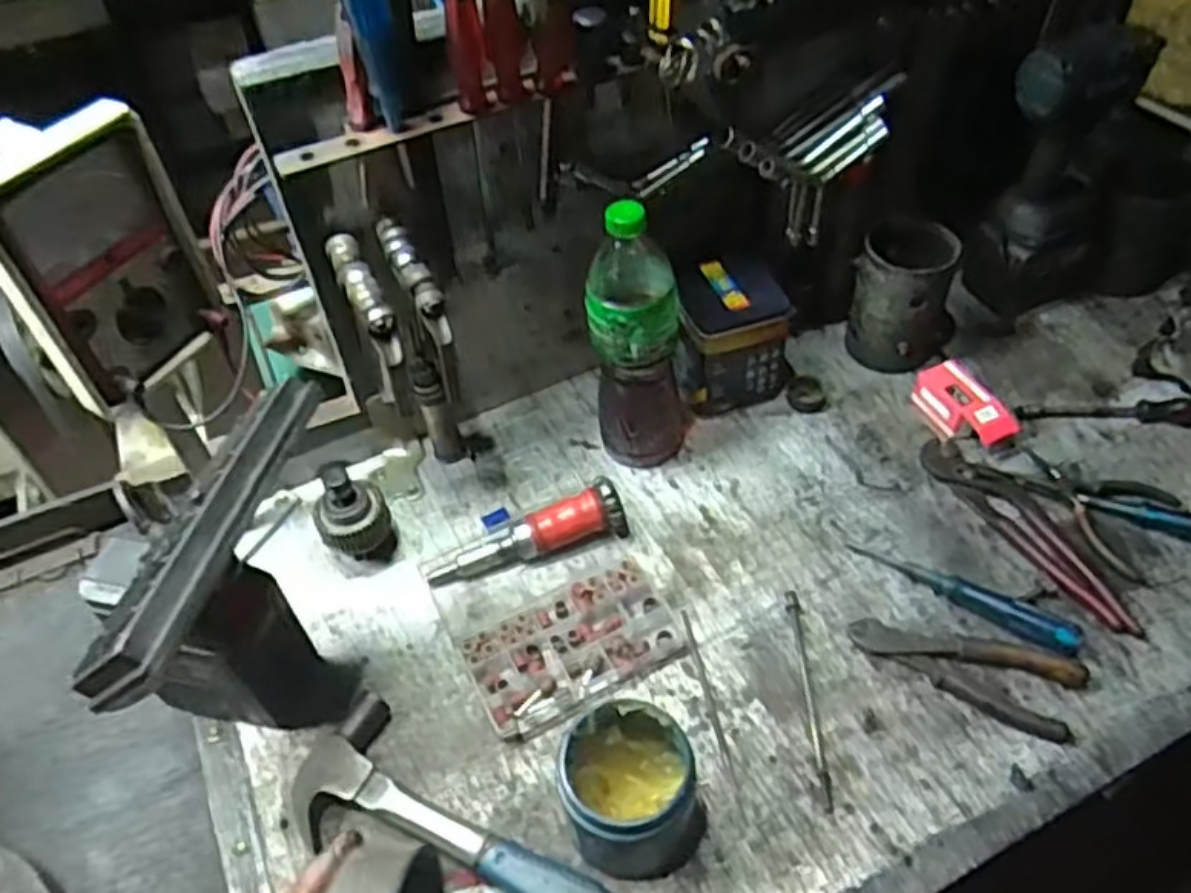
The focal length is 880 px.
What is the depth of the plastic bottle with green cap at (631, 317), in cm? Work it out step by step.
Edge pixels: (618, 198), (651, 467)
True span parallel to the image plane ≈ 24.5 cm
Span in the image = √((651 - 618)² + (467 - 198)²) = 271 px
Distance = focal length × true span / span in the image = 880 × 24.5 / 271 = 79.6 cm
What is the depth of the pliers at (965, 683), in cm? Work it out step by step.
Edge pixels: (850, 623), (1081, 690)
True span parallel to the image plane ≈ 19.1 cm
Span in the image = √((1081 - 850)² + (690 - 623)²) = 241 px
Distance = focal length × true span / span in the image = 880 × 19.1 / 241 = 69.7 cm
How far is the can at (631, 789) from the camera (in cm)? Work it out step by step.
Edge pixels: (631, 698), (631, 880)
True span parallel to the image plane ≈ 12.6 cm
Span in the image = 880 - 698 = 182 px
Distance = focal length × true span / span in the image = 880 × 12.6 / 182 = 60.9 cm
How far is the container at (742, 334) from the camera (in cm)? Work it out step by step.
Edge pixels: (735, 253), (735, 410)
True span parallel to the image plane ≈ 15.9 cm
Span in the image = 410 - 253 = 157 px
Distance = focal length × true span / span in the image = 880 × 15.9 / 157 = 89.1 cm
